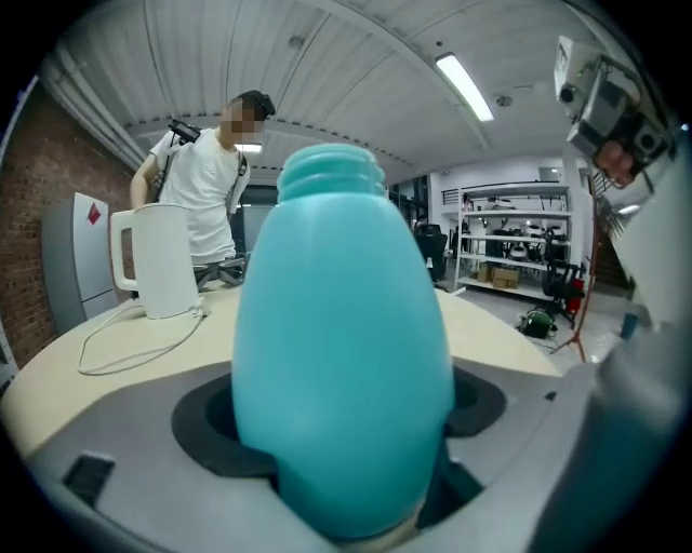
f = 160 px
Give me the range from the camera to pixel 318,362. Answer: 57 mm
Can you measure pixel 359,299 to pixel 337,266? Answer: 15 mm
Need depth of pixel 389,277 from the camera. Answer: 63 mm
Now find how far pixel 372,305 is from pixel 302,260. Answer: 32 mm
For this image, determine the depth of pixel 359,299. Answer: 60 mm
